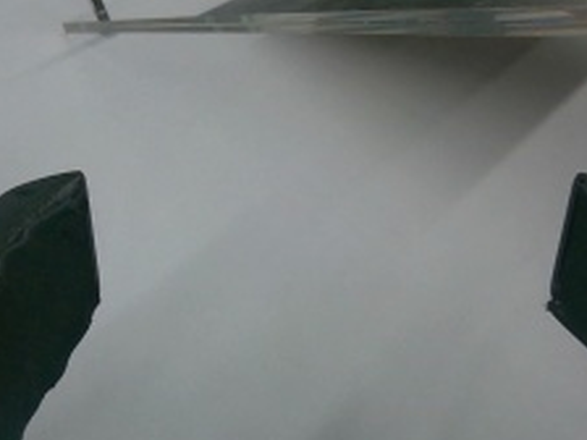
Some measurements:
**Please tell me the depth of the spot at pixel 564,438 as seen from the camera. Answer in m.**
About 0.140 m.

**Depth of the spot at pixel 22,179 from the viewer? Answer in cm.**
About 20.4 cm.

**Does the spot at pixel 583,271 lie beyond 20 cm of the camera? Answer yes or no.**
No.

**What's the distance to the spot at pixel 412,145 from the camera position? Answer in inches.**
About 8.5 in.

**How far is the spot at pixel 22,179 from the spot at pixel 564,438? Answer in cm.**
About 19.0 cm.

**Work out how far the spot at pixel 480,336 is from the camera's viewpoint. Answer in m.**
About 0.160 m.

